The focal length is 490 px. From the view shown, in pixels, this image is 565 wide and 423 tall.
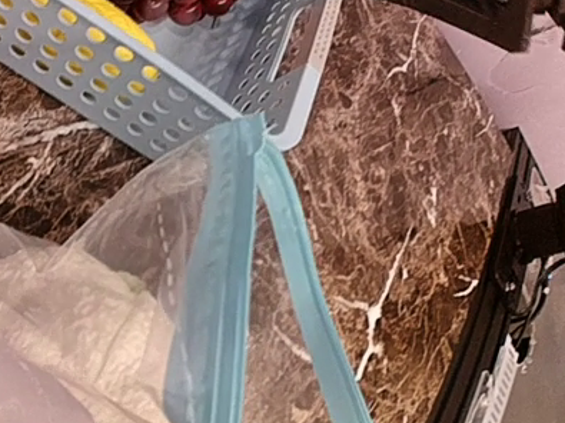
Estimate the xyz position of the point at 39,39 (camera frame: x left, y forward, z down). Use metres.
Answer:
(0.109, 0.196, -0.080)

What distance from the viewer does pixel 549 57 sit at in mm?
619

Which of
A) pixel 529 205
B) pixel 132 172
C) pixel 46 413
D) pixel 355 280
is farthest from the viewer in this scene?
pixel 529 205

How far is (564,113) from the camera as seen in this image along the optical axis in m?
0.661

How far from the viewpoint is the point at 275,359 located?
0.963 ft

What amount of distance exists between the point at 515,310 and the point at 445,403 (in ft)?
0.604

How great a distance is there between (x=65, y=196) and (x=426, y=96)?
40.9 cm

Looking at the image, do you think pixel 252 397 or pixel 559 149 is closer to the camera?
pixel 252 397

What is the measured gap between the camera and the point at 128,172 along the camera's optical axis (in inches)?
10.19

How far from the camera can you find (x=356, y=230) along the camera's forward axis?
0.374 m

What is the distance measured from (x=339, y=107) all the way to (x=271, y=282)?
6.71 inches

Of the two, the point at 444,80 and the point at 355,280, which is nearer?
the point at 355,280

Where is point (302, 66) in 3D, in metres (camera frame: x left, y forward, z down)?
(-0.011, 0.251, -0.076)

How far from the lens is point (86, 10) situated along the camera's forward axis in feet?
0.563

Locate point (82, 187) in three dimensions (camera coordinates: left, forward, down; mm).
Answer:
(103, 239, -13)

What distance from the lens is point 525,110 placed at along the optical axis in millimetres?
690

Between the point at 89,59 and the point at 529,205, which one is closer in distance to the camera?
the point at 89,59

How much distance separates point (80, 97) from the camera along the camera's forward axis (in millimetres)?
231

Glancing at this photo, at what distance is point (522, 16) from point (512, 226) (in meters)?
0.458

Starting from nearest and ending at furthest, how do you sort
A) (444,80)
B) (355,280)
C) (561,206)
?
(355,280) < (561,206) < (444,80)

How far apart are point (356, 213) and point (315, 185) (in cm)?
4.6

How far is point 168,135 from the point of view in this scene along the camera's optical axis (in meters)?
0.243

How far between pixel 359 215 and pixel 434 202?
0.119m
